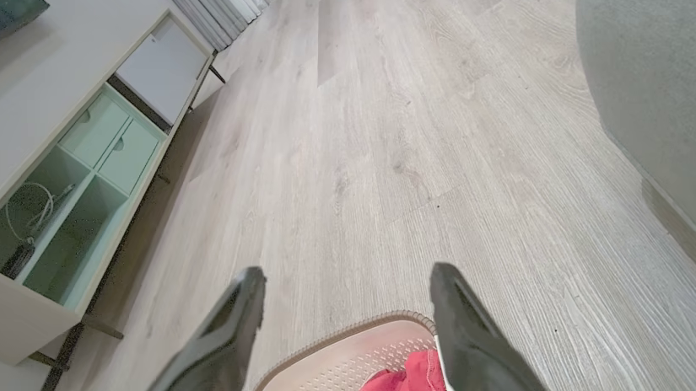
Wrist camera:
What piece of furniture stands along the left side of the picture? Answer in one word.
Cabinet
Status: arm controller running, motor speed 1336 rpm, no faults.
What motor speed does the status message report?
The reported motor speed is 1336 rpm.
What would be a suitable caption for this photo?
A gripper reaches over a pink basket on a pale wood floor.
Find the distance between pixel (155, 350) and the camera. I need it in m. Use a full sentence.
Pixel (155, 350) has a depth from the camera of 1.13 metres.
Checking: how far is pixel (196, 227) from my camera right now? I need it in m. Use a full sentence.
The depth of pixel (196, 227) is 1.50 metres.
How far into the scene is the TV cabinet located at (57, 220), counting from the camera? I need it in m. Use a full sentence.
The camera is separated from the TV cabinet located at (57, 220) by 1.28 metres.
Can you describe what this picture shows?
Two dark gripper fingers point across a light wood-look floor, with a pink basket holding red cloth below, a low white and mint-green cabinet on the left and a grey furnishing on the right.
